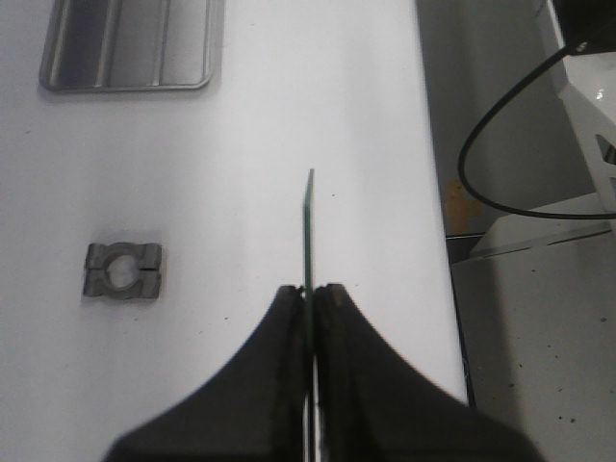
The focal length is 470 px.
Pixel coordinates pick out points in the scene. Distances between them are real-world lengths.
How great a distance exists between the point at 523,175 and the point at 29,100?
1.071 m

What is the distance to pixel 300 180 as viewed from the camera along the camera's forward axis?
0.374 m

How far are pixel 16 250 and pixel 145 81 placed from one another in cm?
16.7

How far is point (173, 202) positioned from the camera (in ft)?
1.210

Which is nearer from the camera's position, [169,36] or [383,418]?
[383,418]

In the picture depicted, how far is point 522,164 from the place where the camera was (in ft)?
3.832

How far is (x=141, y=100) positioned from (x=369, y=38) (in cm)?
20.2

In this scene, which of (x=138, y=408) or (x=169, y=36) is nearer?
(x=138, y=408)

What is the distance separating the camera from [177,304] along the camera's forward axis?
0.344 metres

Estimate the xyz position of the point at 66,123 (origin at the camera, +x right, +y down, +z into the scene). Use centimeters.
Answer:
(-19.9, -7.1, 39.1)

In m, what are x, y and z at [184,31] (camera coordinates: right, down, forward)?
(-0.109, -0.156, 0.416)

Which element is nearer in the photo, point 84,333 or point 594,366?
point 84,333

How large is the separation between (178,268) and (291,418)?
29.8 cm

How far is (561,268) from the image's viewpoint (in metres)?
0.641

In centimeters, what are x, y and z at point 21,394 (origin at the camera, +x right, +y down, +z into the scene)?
(-19.7, 12.6, 32.6)

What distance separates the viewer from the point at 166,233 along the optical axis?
36.1 centimetres

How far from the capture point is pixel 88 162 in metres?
0.380

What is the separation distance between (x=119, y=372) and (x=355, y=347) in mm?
296

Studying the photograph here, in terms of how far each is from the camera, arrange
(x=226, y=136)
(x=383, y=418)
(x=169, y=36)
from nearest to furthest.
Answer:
1. (x=383, y=418)
2. (x=226, y=136)
3. (x=169, y=36)

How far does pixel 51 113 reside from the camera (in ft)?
1.293

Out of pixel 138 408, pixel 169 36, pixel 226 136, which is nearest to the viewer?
pixel 138 408

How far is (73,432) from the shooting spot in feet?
1.043

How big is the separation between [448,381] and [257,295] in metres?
0.145
